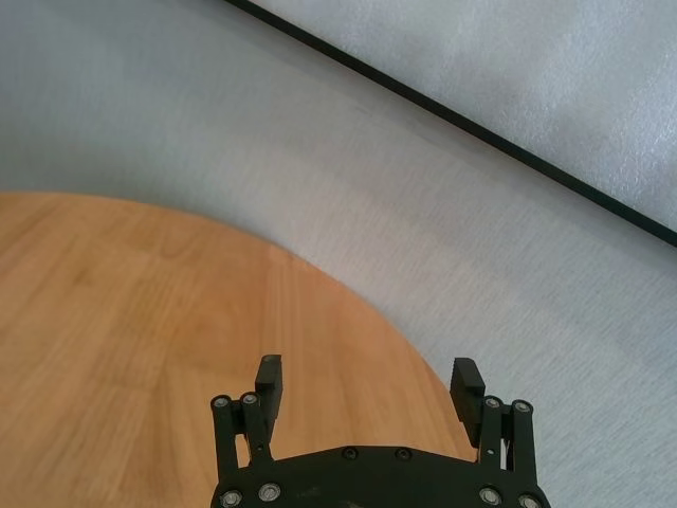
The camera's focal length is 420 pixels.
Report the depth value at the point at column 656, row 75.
Roughly 353 millimetres from the viewpoint.
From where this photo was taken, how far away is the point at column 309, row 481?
104 millimetres from the camera.
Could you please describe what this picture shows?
A black gripper is seen in front of a curved, light-brown wooden surface, with grey surfaces and a diagonal black strip beyond it.
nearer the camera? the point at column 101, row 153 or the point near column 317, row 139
The point near column 317, row 139, by the look of it.
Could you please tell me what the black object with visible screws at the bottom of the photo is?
A two-fingered gripper
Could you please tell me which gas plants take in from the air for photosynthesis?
Plants take in carbon dioxide for photosynthesis.
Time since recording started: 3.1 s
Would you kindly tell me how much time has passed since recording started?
It has been 3.1 seconds since recording started.
